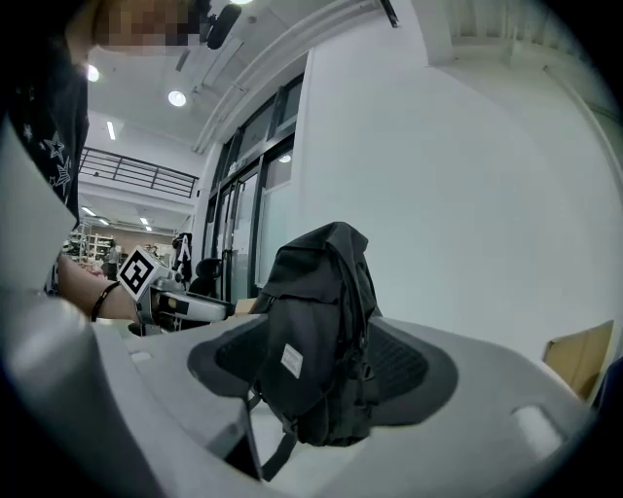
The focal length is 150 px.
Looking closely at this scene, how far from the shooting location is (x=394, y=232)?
61.4 centimetres

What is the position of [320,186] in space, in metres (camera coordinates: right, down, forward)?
(0.050, -0.374, 0.883)

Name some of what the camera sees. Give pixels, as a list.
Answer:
- backpack [326,312]

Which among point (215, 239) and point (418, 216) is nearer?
point (418, 216)

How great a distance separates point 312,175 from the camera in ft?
3.04

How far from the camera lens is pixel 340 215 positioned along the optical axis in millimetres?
788

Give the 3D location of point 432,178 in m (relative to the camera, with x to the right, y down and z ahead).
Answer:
(0.538, -0.303, 0.518)

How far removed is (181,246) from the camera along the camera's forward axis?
274.0 centimetres

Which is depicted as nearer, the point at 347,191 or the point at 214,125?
the point at 347,191

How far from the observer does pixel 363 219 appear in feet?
2.32

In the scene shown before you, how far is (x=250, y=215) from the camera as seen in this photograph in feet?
6.52

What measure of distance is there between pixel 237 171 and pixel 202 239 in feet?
6.77

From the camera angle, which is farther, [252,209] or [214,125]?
[214,125]

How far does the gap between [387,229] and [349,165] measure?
1.416 feet

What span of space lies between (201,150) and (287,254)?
6044mm

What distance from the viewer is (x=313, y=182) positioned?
0.92m

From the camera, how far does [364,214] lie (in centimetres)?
70.7

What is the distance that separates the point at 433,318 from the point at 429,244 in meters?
0.31
